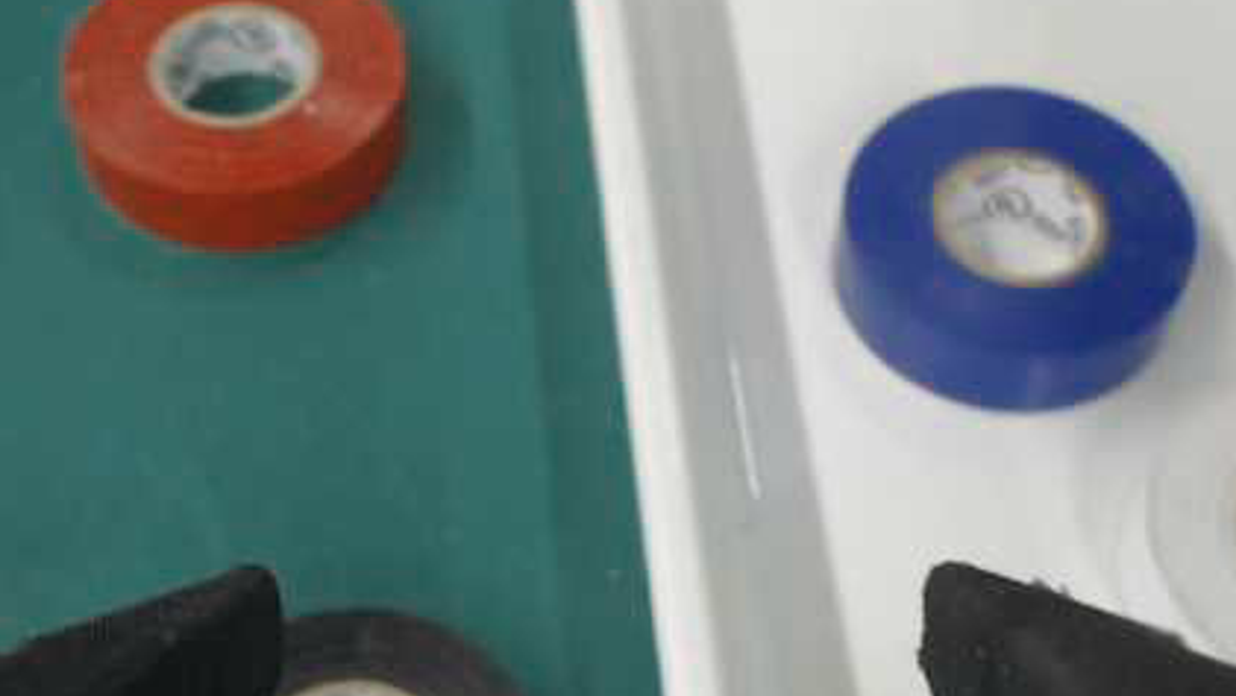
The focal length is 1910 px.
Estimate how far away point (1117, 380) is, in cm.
38.5
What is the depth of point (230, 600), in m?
0.141
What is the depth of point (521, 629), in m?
0.356
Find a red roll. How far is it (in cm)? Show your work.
Pixel: (177, 60)
Endpoints: (66, 98), (403, 98)
Span in pixels = 403 - 66 = 337 px
Actual span ≈ 7.0 cm
Distance = focal length · actual span / span in pixels = 1910 · 7.0 / 337 = 39.7 cm
